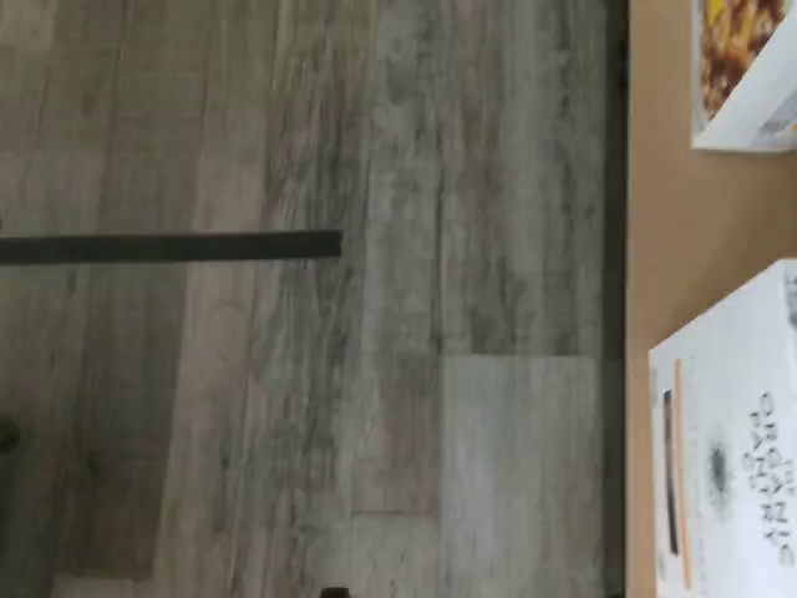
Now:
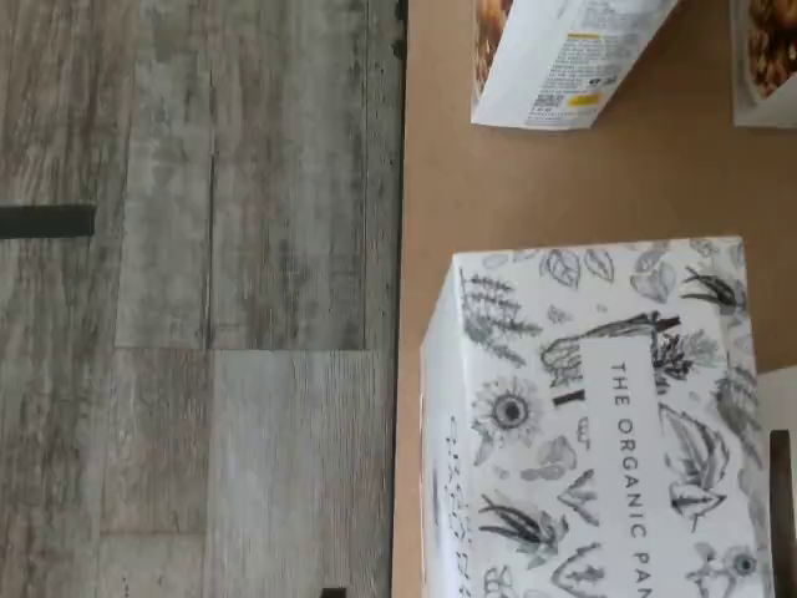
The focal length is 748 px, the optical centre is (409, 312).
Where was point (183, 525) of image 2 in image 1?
[421, 507]
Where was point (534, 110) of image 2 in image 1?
[759, 135]
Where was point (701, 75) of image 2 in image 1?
out of view
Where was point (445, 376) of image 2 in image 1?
[743, 364]
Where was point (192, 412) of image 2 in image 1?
[426, 409]
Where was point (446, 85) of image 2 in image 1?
[667, 115]
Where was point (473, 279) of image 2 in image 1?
[794, 282]
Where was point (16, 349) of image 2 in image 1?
[279, 352]
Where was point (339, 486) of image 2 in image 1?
[558, 479]
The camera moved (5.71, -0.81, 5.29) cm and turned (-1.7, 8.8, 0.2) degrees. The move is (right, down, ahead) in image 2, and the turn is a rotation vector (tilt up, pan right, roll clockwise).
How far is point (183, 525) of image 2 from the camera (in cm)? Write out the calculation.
Same point in image 1: (421, 507)
Lens distortion: small
Corrected for the turn = (421, 507) rotated by (1.7, -8.8, -0.2) degrees = (306, 485)
Parallax in x = 306 − 183 = 123 px
Pixels from centre = 306 − 409 = -103 px
Depth = (focal length × move right − pixels from centre × move ahead) / parallax = (748 × 5.71 − (-103) × 5.29) / 123 = (4271.08 − (-544.87)) / 123 = 4815.95 / 123 = 39.2 cm
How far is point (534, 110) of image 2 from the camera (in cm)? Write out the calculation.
Same point in image 1: (759, 135)
Lens distortion: small
Corrected for the turn = (759, 135) rotated by (1.7, -8.8, -0.2) degrees = (629, 121)
Parallax in x = 629 − 534 = 95 px
Pixels from centre = 629 − 409 = 220 px
Depth = (focal length × move right − pixels from centre × move ahead) / parallax = (748 × 5.71 − 220 × 5.29) / 95 = (4271.08 − 1163.8) / 95 = 3107.28 / 95 = 32.7 cm
